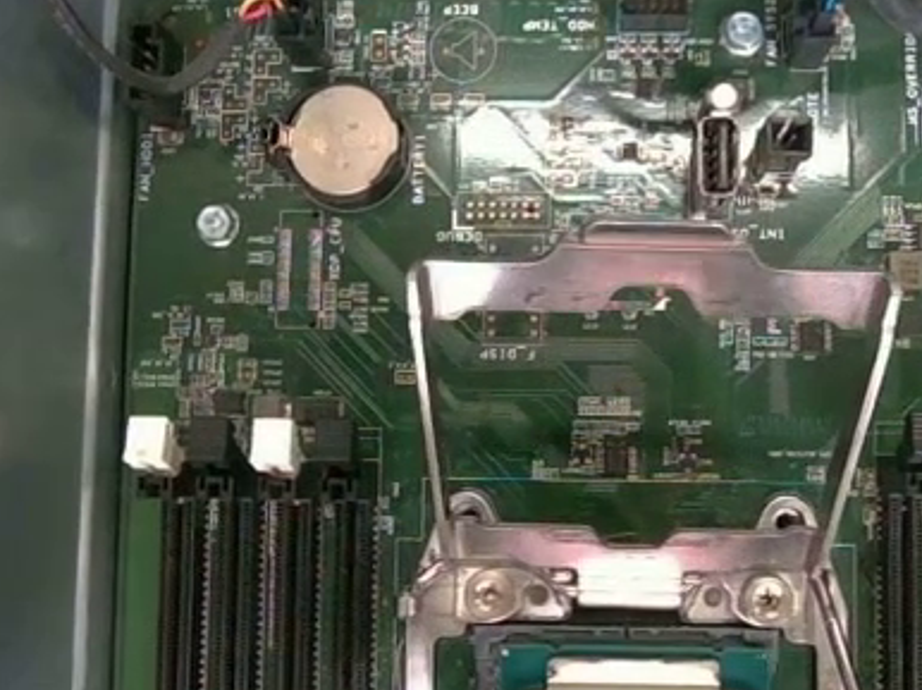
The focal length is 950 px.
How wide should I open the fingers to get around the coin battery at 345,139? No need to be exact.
To grasp the coin battery at 345,139, the gripper must open about 0.02m.
